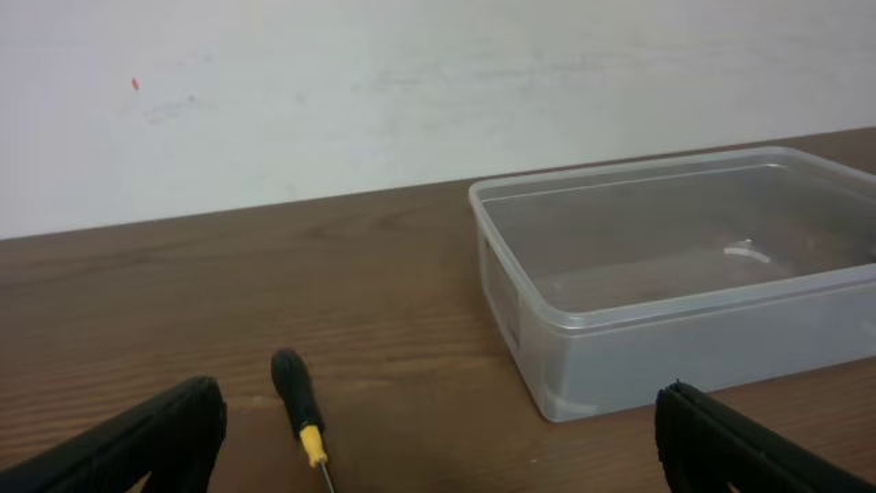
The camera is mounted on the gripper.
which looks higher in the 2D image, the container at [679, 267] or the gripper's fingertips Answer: The container at [679, 267].
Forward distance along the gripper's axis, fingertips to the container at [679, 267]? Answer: Roughly 11.7 in.
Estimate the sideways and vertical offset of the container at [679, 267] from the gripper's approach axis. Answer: Right by 8.9 in / down by 5.1 in.
